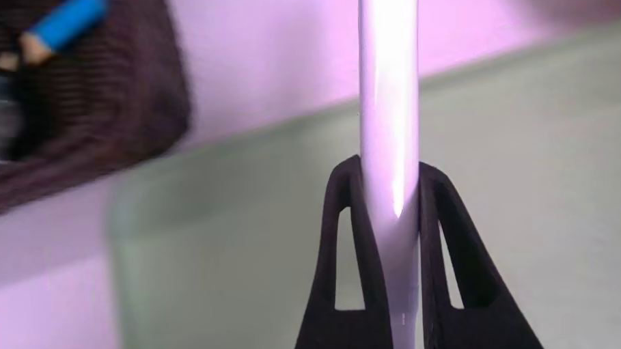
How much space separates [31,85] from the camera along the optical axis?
0.995 ft

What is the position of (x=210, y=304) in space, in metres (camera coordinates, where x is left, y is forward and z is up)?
(0.057, 0.258, -0.075)

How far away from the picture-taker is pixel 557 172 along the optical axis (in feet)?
0.73

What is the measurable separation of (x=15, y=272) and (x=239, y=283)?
0.507ft

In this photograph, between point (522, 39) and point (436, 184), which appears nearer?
point (436, 184)

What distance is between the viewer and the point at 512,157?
23.0 cm

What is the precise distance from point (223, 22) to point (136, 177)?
11.6 cm

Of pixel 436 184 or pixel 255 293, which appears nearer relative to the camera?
pixel 436 184

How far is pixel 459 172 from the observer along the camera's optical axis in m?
0.23

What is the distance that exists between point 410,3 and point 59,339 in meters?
0.29

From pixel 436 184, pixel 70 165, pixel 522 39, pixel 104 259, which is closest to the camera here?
pixel 436 184

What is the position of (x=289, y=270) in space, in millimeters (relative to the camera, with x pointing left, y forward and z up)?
(11, 249, -54)

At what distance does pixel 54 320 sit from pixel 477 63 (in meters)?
0.30

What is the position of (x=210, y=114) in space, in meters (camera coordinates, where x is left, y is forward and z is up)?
(0.061, 0.286, 0.037)

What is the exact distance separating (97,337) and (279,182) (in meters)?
0.14

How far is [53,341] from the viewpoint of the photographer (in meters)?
0.28

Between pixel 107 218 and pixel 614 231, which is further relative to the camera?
pixel 107 218

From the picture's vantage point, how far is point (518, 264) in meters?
0.22

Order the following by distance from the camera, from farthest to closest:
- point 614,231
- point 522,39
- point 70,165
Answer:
point 522,39
point 614,231
point 70,165

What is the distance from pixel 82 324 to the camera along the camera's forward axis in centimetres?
27.9

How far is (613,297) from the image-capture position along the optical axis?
20.2 cm

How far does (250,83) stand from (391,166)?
0.619 feet

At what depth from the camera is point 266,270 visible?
0.25 meters
